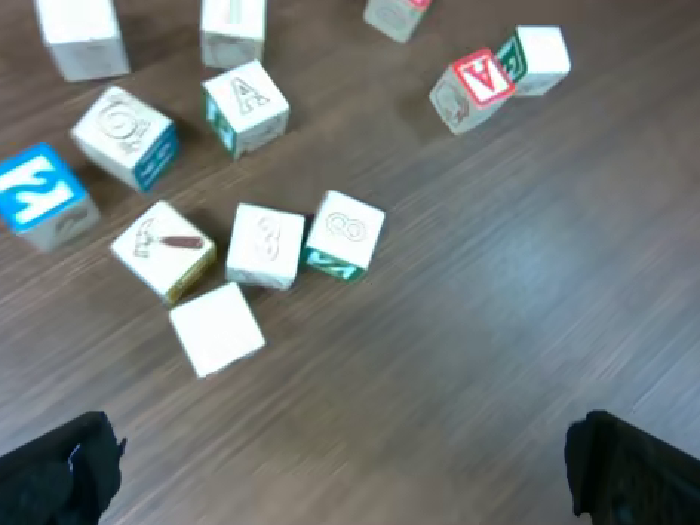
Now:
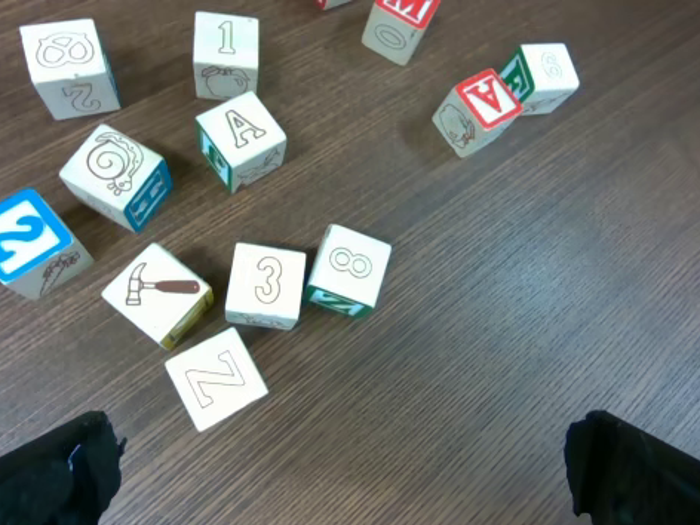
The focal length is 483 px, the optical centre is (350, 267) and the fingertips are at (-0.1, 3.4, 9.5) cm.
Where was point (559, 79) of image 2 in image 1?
[552, 62]
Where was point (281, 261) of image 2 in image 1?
[280, 223]
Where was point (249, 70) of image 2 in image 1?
[255, 40]
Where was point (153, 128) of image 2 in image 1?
[161, 92]
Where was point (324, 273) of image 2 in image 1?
[320, 236]
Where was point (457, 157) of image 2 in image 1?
[451, 134]
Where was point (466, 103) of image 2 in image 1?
[461, 81]
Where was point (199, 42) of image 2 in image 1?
[207, 11]
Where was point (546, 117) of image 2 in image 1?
[538, 99]
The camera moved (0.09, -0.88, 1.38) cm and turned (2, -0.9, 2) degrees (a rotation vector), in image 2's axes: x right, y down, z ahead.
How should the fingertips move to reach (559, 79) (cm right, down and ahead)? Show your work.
In image 1: (552, 62)
Lens distortion: small
Corrected for the turn = (552, 62) rotated by (-2, 0.9, -2) degrees = (551, 73)
Shift in x = 551 - 559 = -8 px, too small to triangulate
Depth by eye ≈ 27.1 cm
Right of the camera ≈ 11.9 cm
Down from the camera ≈ -10.7 cm
From the fingertips = (right, down, depth) - fingertips = (11.9, -10.7, 27.1) - (-0.1, 3.4, 9.5) = (12.0, -14.1, 17.6) cm
Would closing now pinch that exact spot? no
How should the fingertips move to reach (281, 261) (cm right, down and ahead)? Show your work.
In image 1: (280, 223)
Lens distortion: small
Corrected for the turn = (280, 223) rotated by (-2, 0.9, -2) degrees = (287, 242)
Shift in y = 242 - 261 = -19 px
Pixels from centre = 242 - 267 = -25 px
Depth = (focal length * move down - pixels from centre * move ahead) / shift = (483 * (-0.88) - (-25) * 1.38) / (-19) = (-425.04 - (-34.5)) / (-19) = -390.54 / (-19) = 20.6 cm
Right of the camera = (x - centre x) * depth / focal length = (281 - 350) * 20.6 / 483 = -2.9 cm
Down from the camera = (y - centre y) * depth / focal length = (261 - 267) * 20.6 / 483 = -0.3 cm
From the fingertips = (right, down, depth) - fingertips = (-2.9, -0.3, 20.6) - (-0.1, 3.4, 9.5) = (-2.8, -3.7, 11.1) cm
Would closing now pinch that exact spot? no
